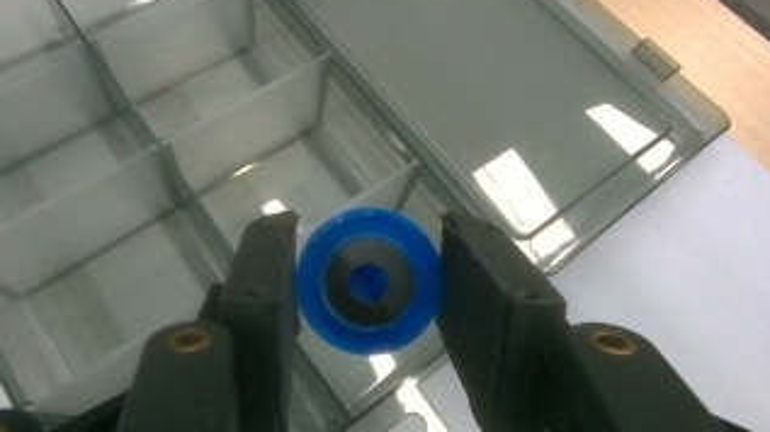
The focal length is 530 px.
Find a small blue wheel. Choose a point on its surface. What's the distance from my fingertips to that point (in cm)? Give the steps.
Where the fingertips would meet: at (361, 249), depth ≈ 11.2 cm
Small blue wheel: at (367, 258), depth ≈ 8.7 cm
Forward = object depth - fingertip depth = 8.7 - 11.2 = -2.5 cm
Right of the fingertips ≈ -0.1 cm
Down from the fingertips ≈ 0.0 cm
Straight-line distance = sqrt(forward^2 + right^2 + down^2) = sqrt((-2.5)^2 + (-0.1)^2 + 0.0^2) = 2.5 cm
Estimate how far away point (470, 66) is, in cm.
22.8
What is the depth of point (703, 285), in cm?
20.0
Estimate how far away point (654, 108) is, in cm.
22.0
